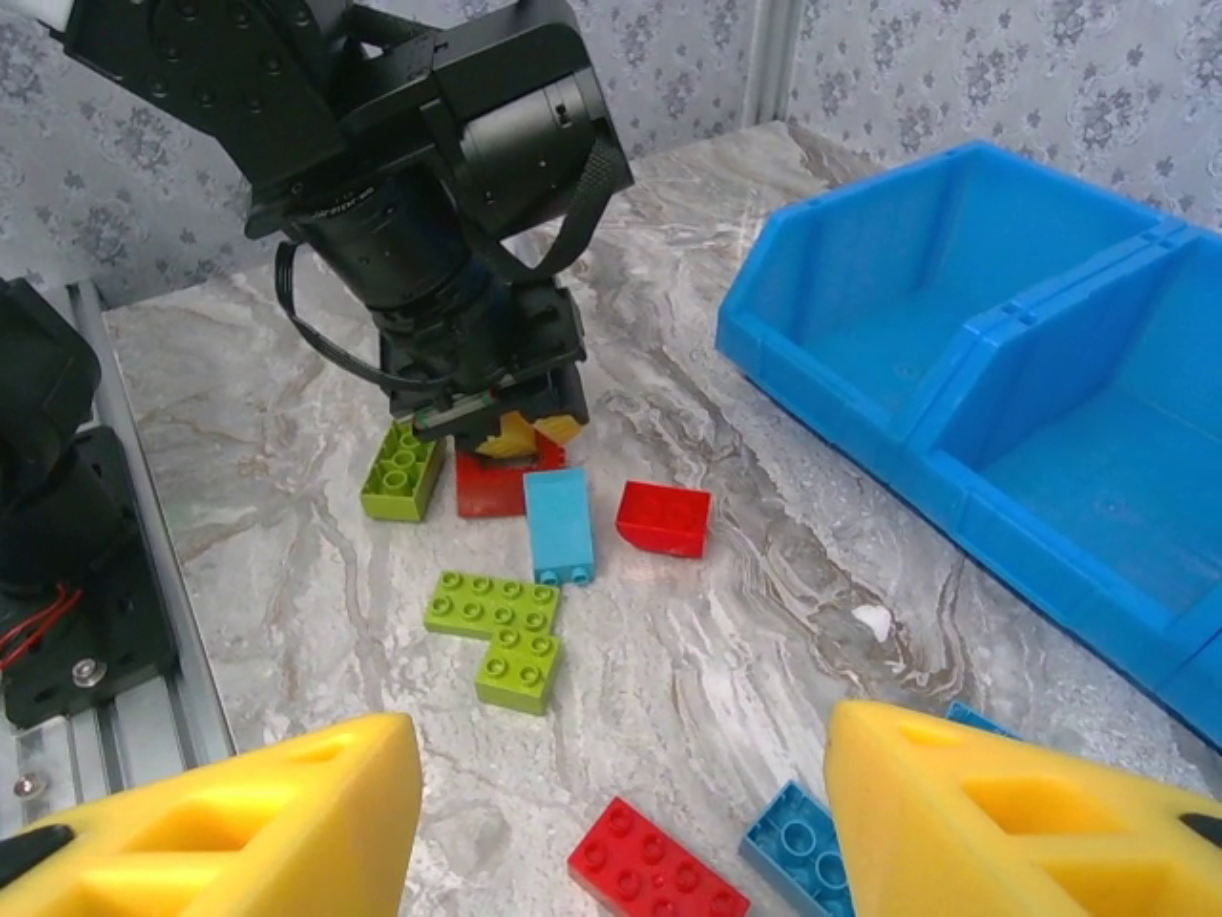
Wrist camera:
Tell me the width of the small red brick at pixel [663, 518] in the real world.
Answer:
1.9 in
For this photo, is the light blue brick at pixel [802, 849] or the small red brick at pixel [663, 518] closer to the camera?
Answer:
the light blue brick
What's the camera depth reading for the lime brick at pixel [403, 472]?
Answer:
16.5 in
